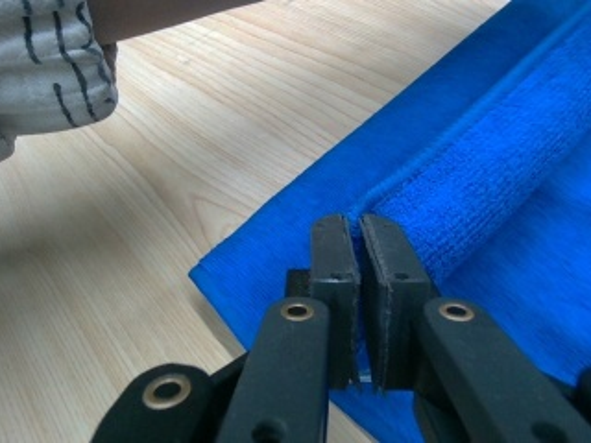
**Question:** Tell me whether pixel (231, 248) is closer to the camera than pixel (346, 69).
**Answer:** yes

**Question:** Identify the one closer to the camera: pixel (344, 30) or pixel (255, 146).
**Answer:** pixel (255, 146)

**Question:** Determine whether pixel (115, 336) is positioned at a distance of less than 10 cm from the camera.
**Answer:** no

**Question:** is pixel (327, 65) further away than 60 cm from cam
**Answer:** no

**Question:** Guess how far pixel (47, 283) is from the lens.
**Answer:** 19.6 cm

